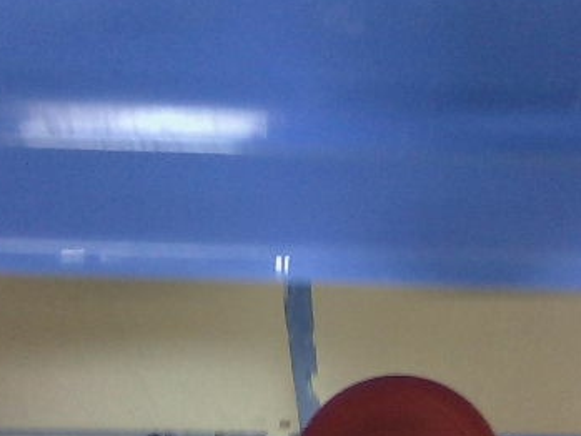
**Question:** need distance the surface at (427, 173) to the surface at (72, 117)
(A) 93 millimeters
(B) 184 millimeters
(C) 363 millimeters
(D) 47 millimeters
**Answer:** (A)

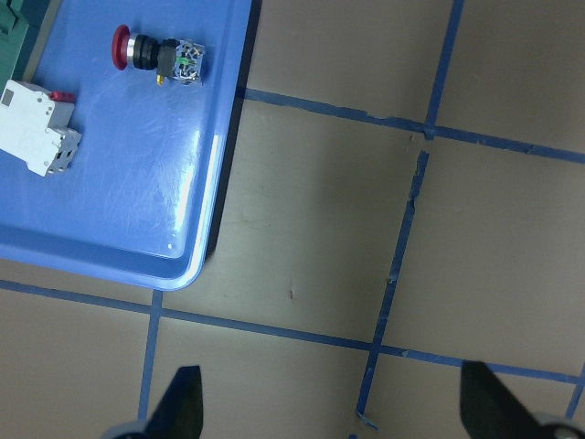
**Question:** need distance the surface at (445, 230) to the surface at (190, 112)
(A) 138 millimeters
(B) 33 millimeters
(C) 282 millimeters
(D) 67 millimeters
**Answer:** (C)

